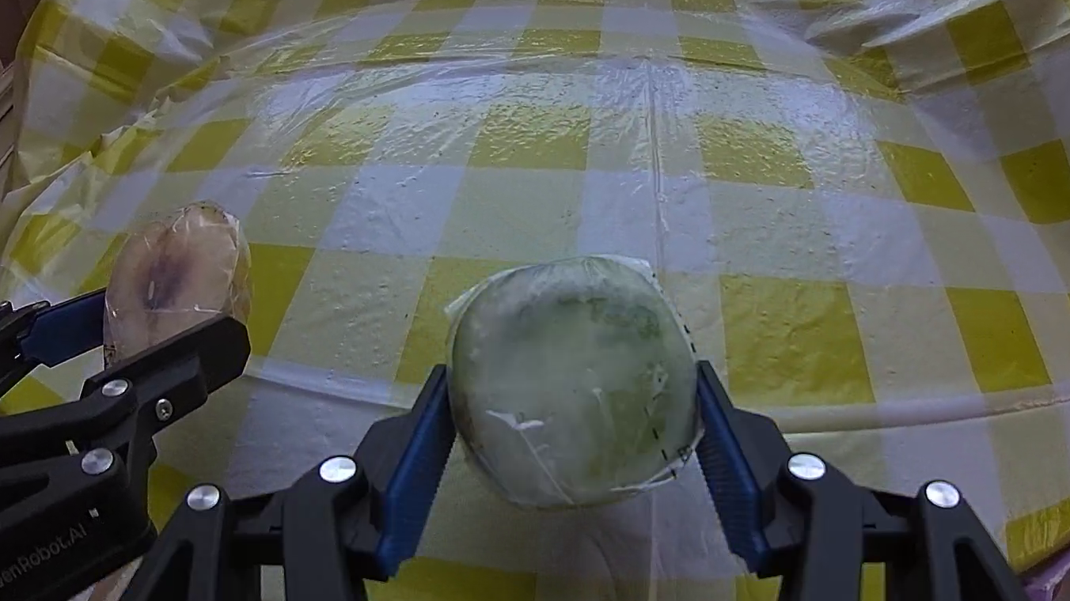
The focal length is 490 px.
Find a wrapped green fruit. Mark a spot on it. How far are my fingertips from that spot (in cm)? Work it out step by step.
Where the fingertips would meet: at (578, 388), depth ≈ 12.9 cm
Wrapped green fruit: at (573, 398), depth ≈ 10.1 cm
Ahead = object depth − fingertip depth = 10.1 − 12.9 = -2.8 cm
Right of the fingertips ≈ -0.1 cm
Down from the fingertips ≈ -0.6 cm
Total distance = √(ahead² + right² + down²) = √((-2.8)² + (-0.1)² + (-0.6)²) = 2.9 cm
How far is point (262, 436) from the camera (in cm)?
13.8
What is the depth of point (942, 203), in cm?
21.4
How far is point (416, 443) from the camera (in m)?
0.086
